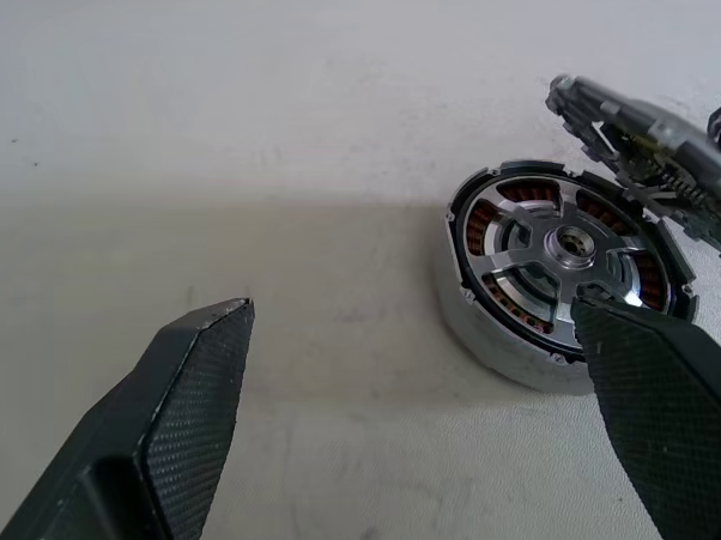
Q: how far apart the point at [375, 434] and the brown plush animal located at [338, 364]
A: I can't tell, because I don't see any brown plush animal.
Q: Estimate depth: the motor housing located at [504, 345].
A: 0.157 m.
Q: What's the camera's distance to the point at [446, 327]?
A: 0.183 m.
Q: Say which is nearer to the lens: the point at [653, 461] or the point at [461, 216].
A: The point at [653, 461].
